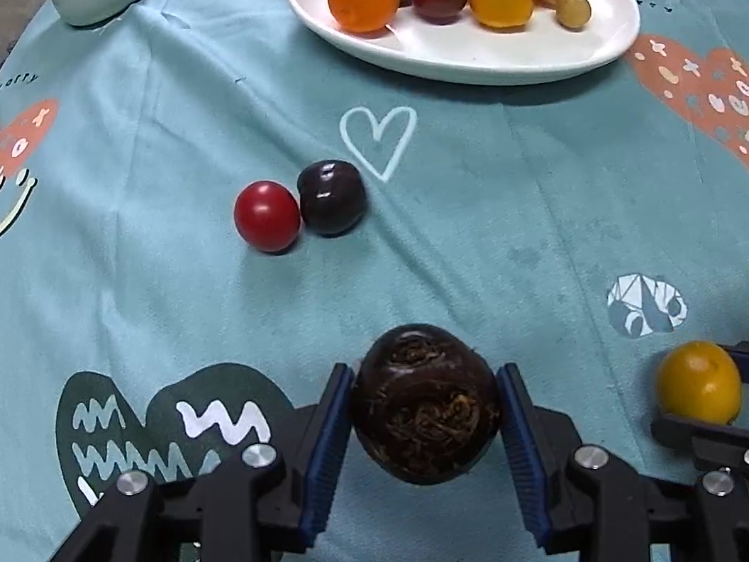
Camera's view: is leftward or rightward the way to push the dark fruit located at (x=425, y=409) so it ends up touching the orange located at (x=697, y=377)?
Answer: rightward
If a robot misplaced the orange located at (x=697, y=377) onto the dark fruit located at (x=425, y=409)'s location, which direction in the image fixes it, left or right?
Answer: right
